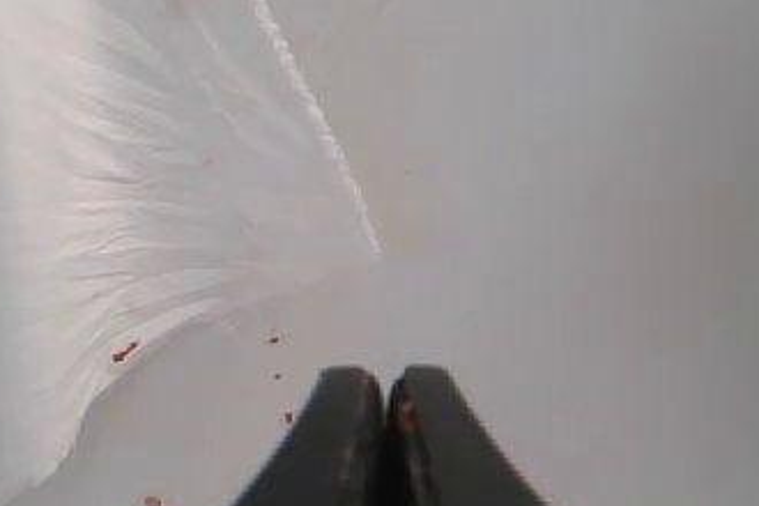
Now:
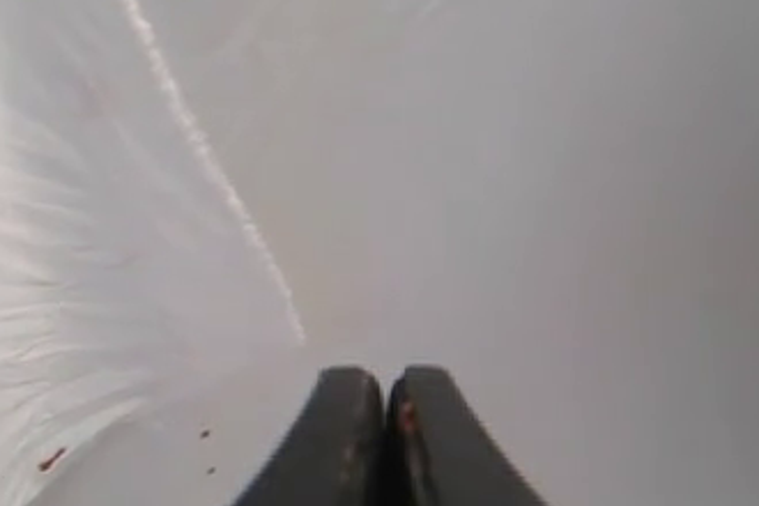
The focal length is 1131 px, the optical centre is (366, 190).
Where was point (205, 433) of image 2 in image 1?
[274, 340]
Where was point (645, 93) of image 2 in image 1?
[744, 22]
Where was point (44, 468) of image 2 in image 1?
[118, 359]
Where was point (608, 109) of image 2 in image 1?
[703, 37]
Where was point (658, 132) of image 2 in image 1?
[755, 63]
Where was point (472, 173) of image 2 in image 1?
[557, 96]
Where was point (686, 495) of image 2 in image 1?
[754, 436]
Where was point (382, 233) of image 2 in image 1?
[461, 152]
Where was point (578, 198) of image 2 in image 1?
[665, 128]
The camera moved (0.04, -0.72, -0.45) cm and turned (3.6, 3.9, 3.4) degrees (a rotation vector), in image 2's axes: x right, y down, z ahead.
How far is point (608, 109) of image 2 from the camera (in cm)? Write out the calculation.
In image 1: (703, 37)
Lens distortion: small
Corrected for the turn = (703, 37) rotated by (-3.6, -3.9, -3.4) degrees = (611, 94)
Parallax in y = 94 - 109 = -15 px
Pixels from centre = 94 - 190 = -96 px
Depth = (focal length × move down - pixels from centre × move ahead) / parallax = (1131 × (-0.72) - (-96) × (-0.45)) / (-15) = (-814.32 - 43.2) / (-15) = -857.52 / (-15) = 57.2 cm
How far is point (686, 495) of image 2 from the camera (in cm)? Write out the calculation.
In image 1: (754, 436)
Lens distortion: small
Corrected for the turn = (754, 436) rotated by (-3.6, -3.9, -3.4) degrees = (691, 484)
Parallax in y = 484 - 495 = -11 px
Pixels from centre = 484 - 190 = 294 px
Depth = (focal length × move down - pixels from centre × move ahead) / parallax = (1131 × (-0.72) - 294 × (-0.45)) / (-11) = (-814.32 - (-132.3)) / (-11) = -682.02 / (-11) = 62.0 cm
